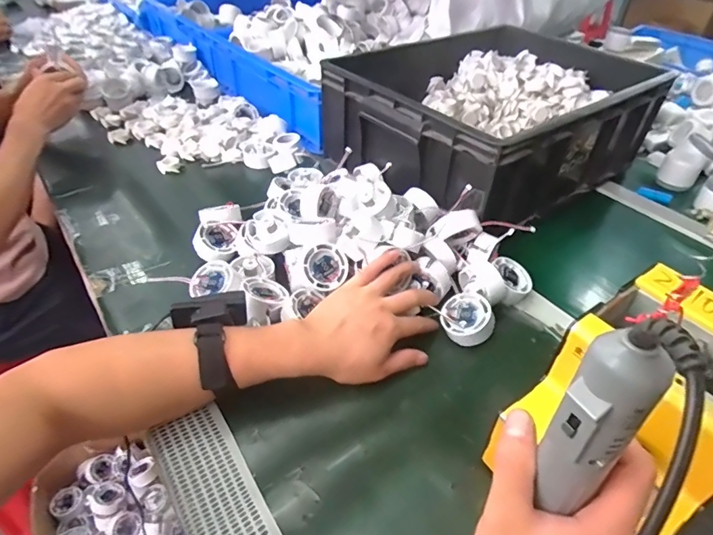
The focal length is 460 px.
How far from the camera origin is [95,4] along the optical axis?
56.78 inches

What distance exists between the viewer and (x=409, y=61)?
0.80 m

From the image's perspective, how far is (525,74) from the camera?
0.81 metres

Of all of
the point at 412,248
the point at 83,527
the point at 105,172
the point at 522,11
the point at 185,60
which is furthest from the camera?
the point at 185,60

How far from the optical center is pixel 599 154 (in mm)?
716

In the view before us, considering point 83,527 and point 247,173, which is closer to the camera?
point 247,173

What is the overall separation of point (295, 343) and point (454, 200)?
0.951ft

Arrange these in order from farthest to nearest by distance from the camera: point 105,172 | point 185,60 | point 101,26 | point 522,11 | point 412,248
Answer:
point 101,26
point 185,60
point 522,11
point 105,172
point 412,248

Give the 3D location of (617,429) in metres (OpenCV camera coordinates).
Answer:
(0.113, 0.070, 0.197)

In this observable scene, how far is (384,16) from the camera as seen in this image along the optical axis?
108.8 cm

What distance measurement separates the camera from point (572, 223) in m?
0.80

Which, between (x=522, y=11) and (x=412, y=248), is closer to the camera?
(x=412, y=248)

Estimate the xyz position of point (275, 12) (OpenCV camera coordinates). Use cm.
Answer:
(-16.6, -52.4, 93.8)

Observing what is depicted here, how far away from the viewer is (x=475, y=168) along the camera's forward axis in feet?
1.81

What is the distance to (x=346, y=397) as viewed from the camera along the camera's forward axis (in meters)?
0.45

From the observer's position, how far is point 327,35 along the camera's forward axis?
0.87 m

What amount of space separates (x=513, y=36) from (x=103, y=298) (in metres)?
0.85

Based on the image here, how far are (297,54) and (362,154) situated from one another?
29.3cm

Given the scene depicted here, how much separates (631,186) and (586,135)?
0.26 metres

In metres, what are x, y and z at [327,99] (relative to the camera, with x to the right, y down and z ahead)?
(-0.047, -0.269, 0.733)

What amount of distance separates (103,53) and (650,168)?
130.5cm

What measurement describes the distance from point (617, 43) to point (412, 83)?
77.3 centimetres

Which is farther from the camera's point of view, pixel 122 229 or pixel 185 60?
pixel 185 60
